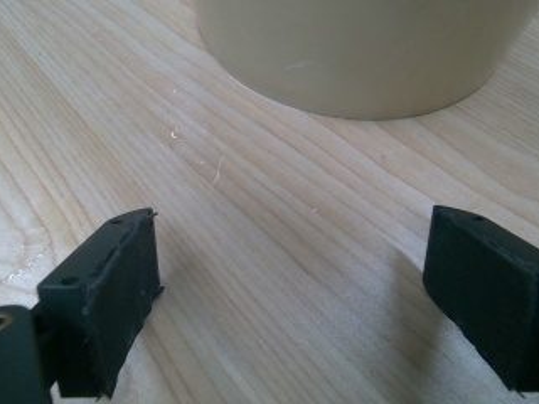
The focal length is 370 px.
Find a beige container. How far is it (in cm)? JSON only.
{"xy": [364, 59], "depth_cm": 11.1}
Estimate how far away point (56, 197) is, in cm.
11.6
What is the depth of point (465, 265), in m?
0.073
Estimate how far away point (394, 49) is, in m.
0.107
